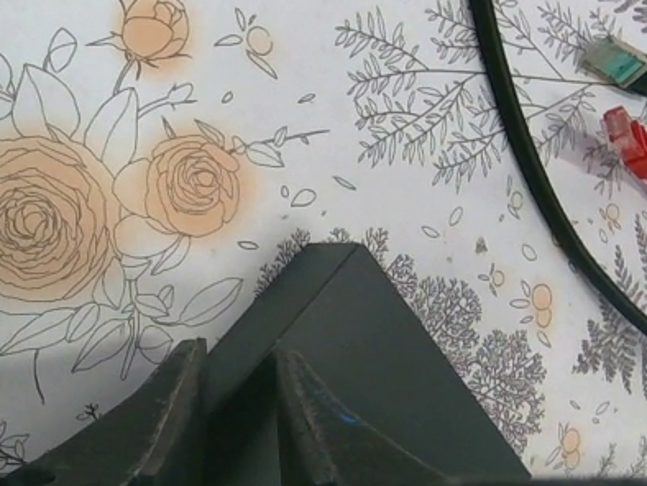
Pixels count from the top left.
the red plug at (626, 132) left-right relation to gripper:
Right.
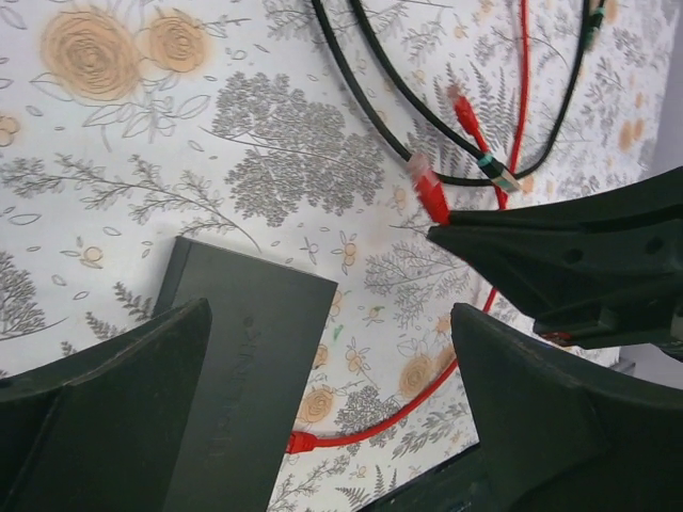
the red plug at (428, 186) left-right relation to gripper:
Right.
